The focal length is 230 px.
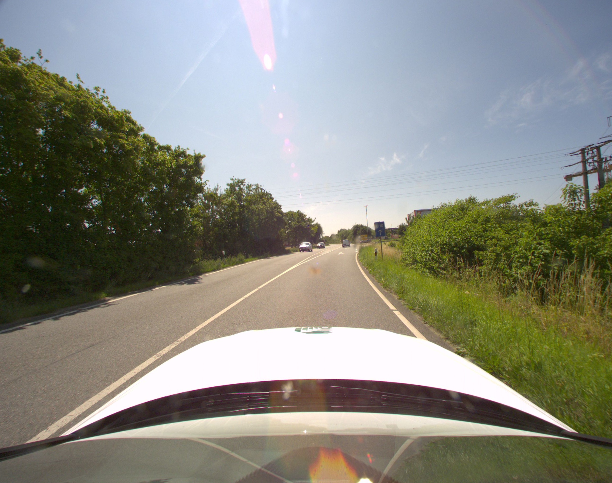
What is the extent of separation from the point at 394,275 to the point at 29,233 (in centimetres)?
1126

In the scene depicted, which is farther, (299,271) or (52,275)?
(299,271)

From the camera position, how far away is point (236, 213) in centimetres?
2185

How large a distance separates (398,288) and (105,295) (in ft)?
27.1

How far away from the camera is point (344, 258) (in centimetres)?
1923

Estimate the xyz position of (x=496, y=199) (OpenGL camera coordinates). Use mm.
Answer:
(7291, 1559, -8953)

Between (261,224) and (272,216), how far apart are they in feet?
6.99

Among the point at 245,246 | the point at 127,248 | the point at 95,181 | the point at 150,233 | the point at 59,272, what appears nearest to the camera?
the point at 59,272

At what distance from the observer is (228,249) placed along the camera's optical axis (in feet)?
70.1

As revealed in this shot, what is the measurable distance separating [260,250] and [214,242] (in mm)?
9200

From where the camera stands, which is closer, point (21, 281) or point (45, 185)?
point (21, 281)

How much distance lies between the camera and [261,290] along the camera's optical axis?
726 cm

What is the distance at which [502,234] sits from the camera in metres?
6.20

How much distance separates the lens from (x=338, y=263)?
1474 cm

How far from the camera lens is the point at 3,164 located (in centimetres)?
603

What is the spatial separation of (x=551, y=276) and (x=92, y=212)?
13.9 m

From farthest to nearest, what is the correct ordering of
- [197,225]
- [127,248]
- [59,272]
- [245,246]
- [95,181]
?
[245,246] > [197,225] > [127,248] > [95,181] > [59,272]

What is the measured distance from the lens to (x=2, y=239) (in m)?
6.26

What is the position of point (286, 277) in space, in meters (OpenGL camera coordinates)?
(-0.99, -1.56, -9.69)

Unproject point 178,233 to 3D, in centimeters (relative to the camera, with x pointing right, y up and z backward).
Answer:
(-762, 38, -1321)

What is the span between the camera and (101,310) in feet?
17.6

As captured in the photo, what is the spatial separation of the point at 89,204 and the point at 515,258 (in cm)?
1367

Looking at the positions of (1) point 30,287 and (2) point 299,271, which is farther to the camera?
(2) point 299,271
